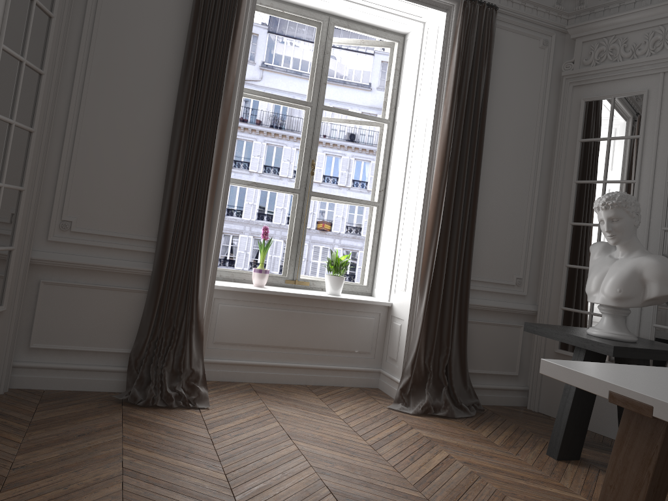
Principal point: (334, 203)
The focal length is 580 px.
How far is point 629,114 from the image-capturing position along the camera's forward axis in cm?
430

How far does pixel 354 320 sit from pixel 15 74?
114 inches

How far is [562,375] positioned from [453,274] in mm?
2050

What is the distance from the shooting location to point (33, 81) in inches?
126

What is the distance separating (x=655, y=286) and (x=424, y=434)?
1.64m

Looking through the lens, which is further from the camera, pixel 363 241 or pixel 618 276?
pixel 363 241

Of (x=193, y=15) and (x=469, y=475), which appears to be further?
(x=193, y=15)

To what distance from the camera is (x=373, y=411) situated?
3.95 meters

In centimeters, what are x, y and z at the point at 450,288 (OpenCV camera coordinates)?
(87, 63, 429)

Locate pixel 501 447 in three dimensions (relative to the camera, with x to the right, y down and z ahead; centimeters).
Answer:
(103, 150, 354)

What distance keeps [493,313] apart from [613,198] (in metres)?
1.46

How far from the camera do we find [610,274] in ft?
11.6

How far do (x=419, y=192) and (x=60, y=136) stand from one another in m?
2.55

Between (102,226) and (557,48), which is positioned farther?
(557,48)

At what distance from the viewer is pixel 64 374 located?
3.51 metres

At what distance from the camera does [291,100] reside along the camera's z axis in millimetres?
4748

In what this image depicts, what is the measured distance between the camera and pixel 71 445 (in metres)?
2.70

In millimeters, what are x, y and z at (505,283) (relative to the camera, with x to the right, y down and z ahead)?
(1379, 642, 4644)

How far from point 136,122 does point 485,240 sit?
2.76 metres

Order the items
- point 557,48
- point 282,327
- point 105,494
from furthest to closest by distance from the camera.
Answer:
point 557,48, point 282,327, point 105,494

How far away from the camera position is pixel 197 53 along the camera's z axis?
378cm

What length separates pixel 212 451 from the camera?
287cm

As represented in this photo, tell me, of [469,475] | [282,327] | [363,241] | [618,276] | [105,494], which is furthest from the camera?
[363,241]
